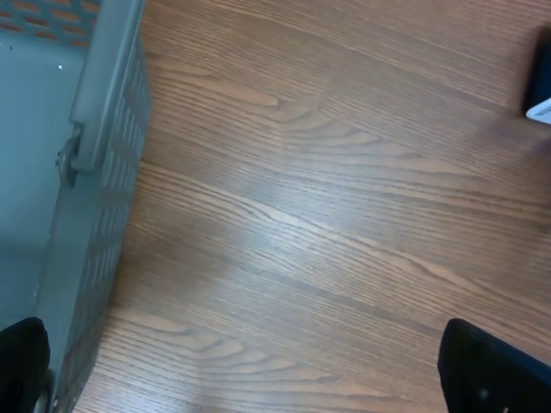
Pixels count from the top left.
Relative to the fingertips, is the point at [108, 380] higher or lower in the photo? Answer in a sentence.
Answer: In the photo, the point at [108, 380] appears lower than the fingertips.
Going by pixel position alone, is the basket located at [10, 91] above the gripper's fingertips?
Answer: Yes.
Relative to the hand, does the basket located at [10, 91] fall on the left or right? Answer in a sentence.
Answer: To bring the tool in line with the basket located at [10, 91], nudge it left.
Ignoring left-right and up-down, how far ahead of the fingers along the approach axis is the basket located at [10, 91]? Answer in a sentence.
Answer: In the gripper's forward direction, the gap from the tips to the basket located at [10, 91] measures 0.348 metres.
